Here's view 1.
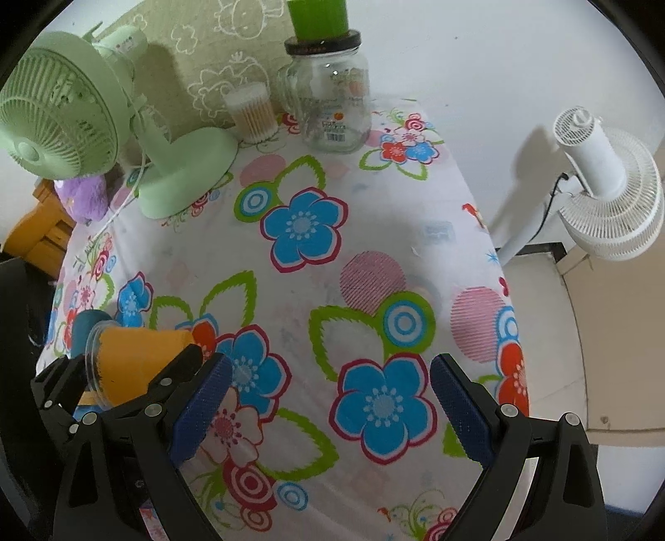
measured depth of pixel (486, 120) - 34.2 cm
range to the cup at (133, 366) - 13.0 cm
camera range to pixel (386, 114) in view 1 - 29.3 cm
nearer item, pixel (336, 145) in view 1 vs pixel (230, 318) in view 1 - pixel (230, 318) in view 1
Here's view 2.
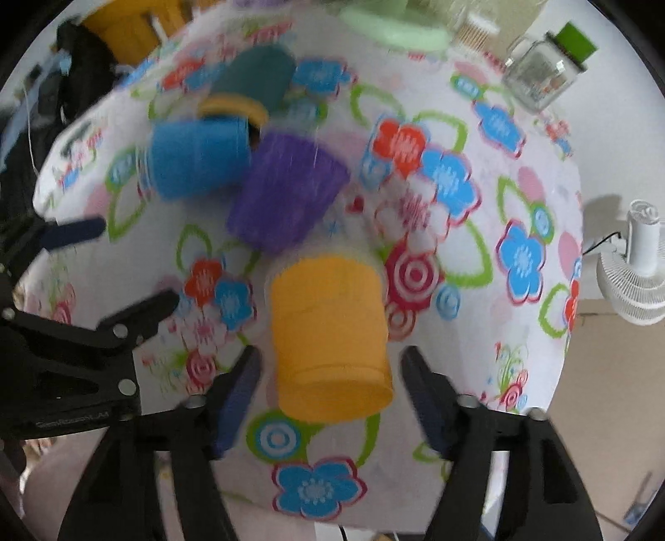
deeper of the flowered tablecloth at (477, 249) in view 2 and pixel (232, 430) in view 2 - the flowered tablecloth at (477, 249) in view 2
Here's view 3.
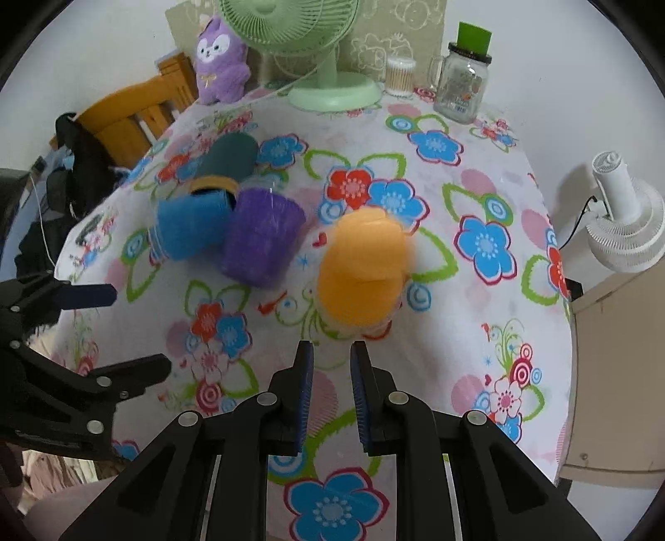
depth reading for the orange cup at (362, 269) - 14.5 cm
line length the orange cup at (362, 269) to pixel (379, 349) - 8.9 cm
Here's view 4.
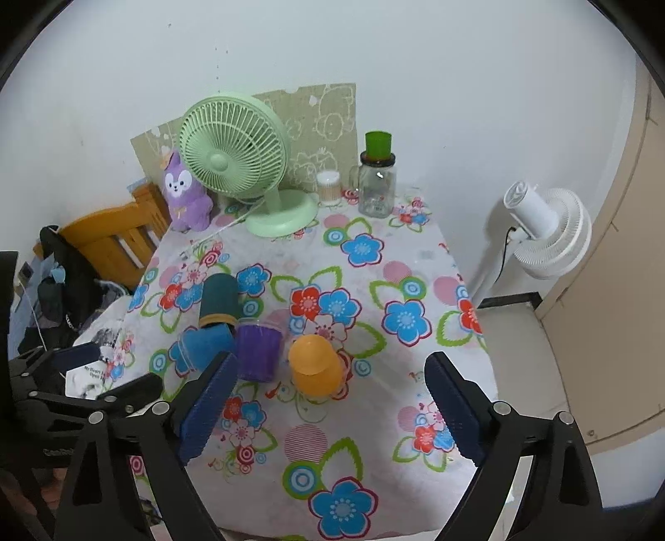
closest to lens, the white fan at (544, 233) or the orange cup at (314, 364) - the orange cup
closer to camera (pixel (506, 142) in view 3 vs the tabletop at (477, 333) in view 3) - the tabletop at (477, 333) in view 3
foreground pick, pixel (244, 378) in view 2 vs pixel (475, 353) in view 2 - pixel (244, 378) in view 2
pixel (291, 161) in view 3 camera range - 30.2 cm
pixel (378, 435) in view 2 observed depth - 18.3 cm
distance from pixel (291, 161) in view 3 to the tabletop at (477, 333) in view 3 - 29.3 cm
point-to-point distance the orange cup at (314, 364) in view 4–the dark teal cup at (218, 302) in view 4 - 19.8 cm
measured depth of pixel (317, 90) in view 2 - 20.6 cm
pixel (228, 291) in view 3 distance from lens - 23.5 cm
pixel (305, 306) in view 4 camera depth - 42.3 cm
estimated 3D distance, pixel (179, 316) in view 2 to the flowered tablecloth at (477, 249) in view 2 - 26.2 cm
